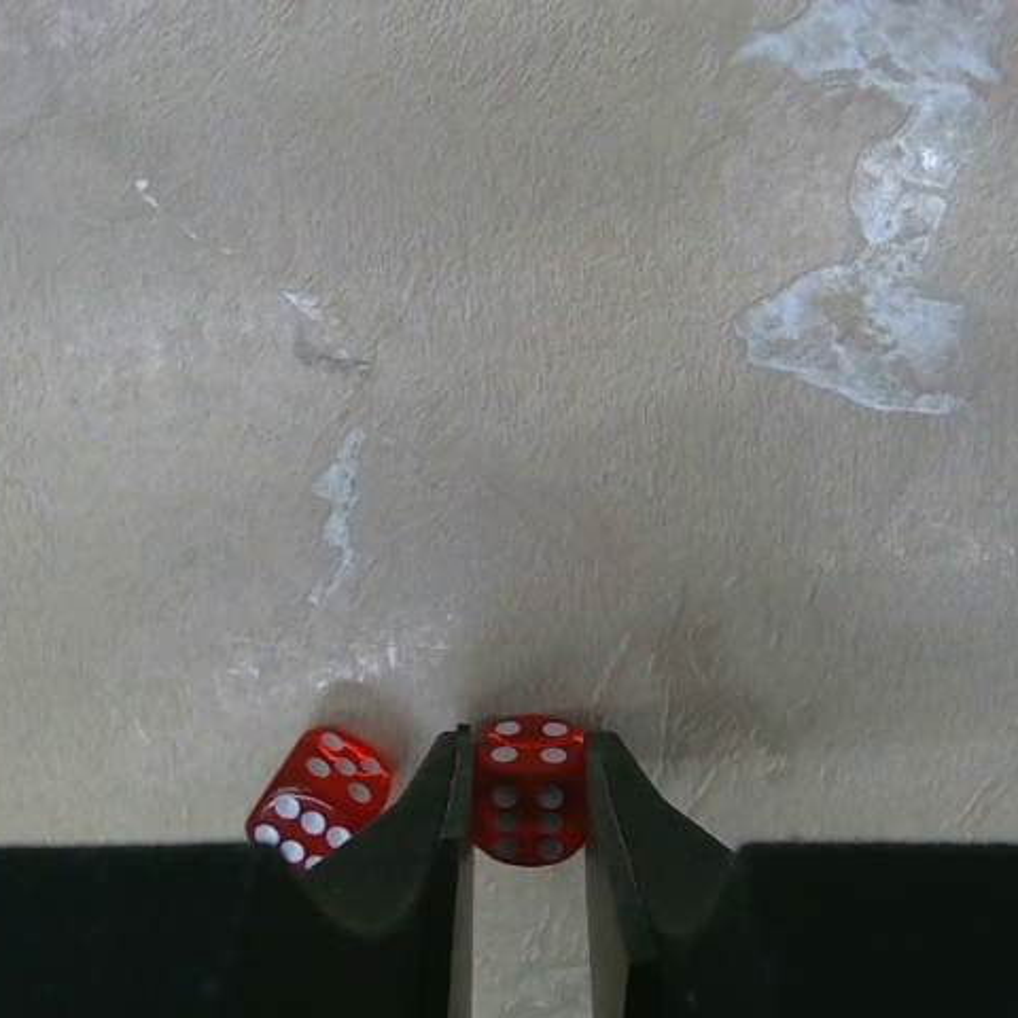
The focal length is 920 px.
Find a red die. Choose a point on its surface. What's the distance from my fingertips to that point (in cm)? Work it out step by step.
Where the fingertips would meet: pixel (534, 747), depth ≈ 14.6 cm
Red die: pixel (529, 811), depth ≈ 13.4 cm
Ahead = object depth − fingertip depth = 13.4 − 14.6 = -1.2 cm
Right of the fingertips ≈ -0.1 cm
Down from the fingertips ≈ 0.6 cm
Straight-line distance = √(ahead² + right² + down²) = √((-1.2)² + (-0.1)² + 0.6²) = 1.3 cm
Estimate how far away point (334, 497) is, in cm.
14.5
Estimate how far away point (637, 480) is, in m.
0.14
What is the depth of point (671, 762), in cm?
15.5
